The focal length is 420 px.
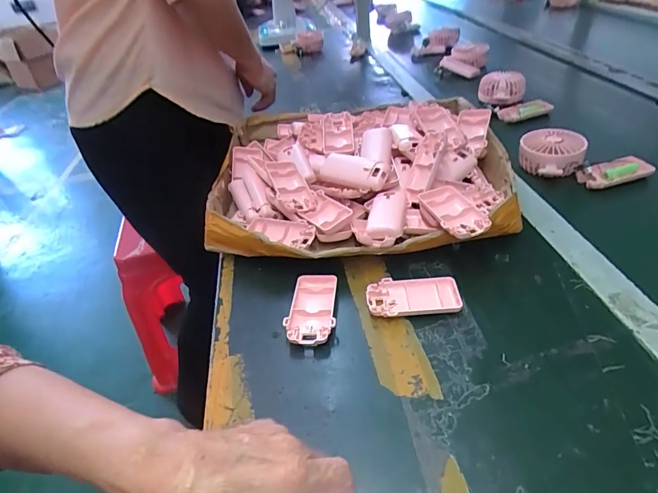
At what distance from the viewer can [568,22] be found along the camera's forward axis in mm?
1675

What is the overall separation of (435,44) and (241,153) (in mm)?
876

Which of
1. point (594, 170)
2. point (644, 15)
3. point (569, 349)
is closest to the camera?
point (569, 349)

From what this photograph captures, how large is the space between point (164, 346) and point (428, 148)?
1.015 meters

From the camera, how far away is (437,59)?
1.234 metres

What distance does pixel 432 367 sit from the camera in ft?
1.270

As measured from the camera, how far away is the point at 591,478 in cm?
30.1

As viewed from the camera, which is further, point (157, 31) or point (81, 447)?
point (157, 31)

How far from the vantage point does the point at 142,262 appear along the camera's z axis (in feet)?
3.451

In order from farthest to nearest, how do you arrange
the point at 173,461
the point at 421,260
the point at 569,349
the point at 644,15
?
the point at 644,15 → the point at 421,260 → the point at 569,349 → the point at 173,461

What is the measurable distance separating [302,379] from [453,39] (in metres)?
1.226

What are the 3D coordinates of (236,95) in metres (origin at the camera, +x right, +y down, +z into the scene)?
(-0.192, -0.314, 0.875)

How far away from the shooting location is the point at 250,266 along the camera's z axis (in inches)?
20.77

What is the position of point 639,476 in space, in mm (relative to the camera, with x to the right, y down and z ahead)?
(220, 163, 298)

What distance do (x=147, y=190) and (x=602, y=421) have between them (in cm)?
81.0

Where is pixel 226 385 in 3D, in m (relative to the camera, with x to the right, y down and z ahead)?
(-0.096, 0.131, 0.395)

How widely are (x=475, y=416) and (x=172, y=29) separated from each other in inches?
25.96

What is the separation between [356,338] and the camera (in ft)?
1.394

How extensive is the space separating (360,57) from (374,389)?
3.919 feet

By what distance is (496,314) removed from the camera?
16.97 inches

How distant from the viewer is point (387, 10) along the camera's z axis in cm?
170.5

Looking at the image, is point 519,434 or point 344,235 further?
point 344,235

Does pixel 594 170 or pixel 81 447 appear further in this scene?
pixel 594 170
